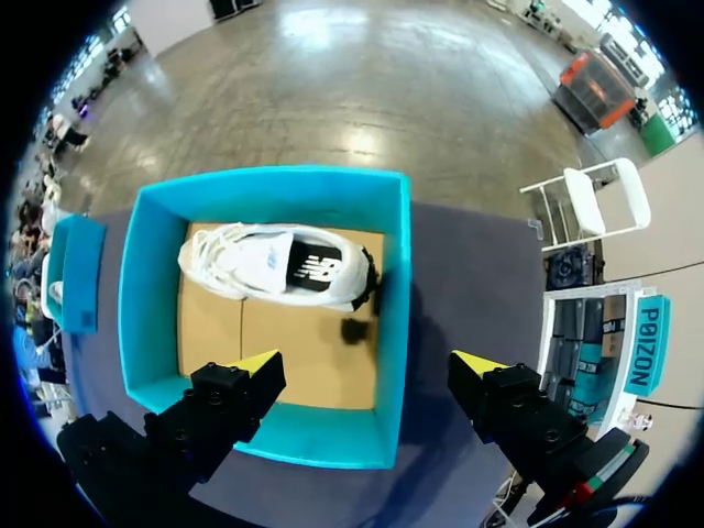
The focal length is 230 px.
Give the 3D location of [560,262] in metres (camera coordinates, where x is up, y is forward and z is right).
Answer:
(0.049, 1.037, 1.164)

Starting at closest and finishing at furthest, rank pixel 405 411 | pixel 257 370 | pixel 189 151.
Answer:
1. pixel 257 370
2. pixel 405 411
3. pixel 189 151

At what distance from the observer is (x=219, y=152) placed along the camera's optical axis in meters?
1.19

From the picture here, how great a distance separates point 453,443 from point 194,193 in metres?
0.56

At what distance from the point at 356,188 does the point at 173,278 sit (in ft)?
1.13

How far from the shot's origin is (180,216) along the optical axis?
293mm

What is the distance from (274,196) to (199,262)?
12.5 centimetres

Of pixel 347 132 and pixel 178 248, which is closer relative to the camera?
pixel 178 248

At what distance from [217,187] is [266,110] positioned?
157.0 cm

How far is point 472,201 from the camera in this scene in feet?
4.03

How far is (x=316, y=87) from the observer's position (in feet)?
4.31

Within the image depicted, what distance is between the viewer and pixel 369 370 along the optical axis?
1.027 ft

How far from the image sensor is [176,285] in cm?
30.4

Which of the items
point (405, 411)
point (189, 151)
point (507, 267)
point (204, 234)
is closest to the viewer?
point (204, 234)

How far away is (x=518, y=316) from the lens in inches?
13.54

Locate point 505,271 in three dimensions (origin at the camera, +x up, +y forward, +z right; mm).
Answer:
(-1, 354, 242)

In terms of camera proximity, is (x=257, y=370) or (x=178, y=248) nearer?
(x=257, y=370)

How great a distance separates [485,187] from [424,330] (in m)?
1.28

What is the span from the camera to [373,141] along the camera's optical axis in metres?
1.25

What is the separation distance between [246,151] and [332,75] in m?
0.95

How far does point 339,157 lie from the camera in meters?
1.22

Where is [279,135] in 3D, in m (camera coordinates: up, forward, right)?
(0.861, 1.226, -0.557)

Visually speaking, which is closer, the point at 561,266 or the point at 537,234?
the point at 537,234
